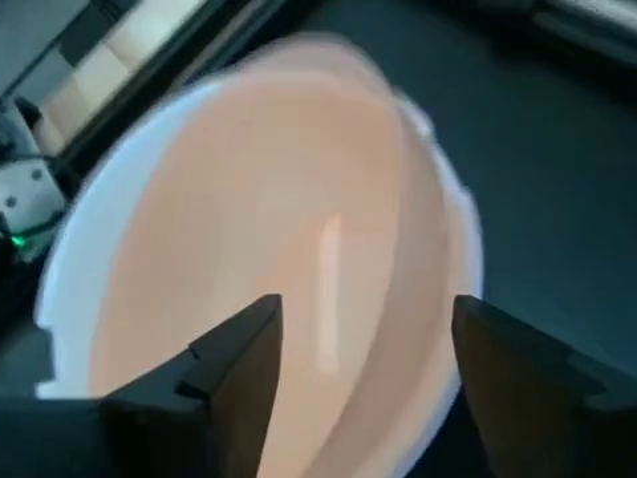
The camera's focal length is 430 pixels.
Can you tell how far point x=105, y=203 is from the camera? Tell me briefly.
20.1 cm or so.

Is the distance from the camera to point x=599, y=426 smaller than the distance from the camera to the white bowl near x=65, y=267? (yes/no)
Yes.

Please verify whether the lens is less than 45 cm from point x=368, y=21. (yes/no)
Yes.

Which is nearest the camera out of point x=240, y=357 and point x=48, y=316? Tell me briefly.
The nearer one is point x=240, y=357.

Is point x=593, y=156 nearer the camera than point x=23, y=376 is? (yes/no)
Yes.

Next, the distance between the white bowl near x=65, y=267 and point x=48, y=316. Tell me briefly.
Estimated: 2.2 cm.

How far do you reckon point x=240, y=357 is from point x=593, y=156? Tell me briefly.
I get 22.1 cm.

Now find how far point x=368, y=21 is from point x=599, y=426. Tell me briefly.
30.3 cm or so.

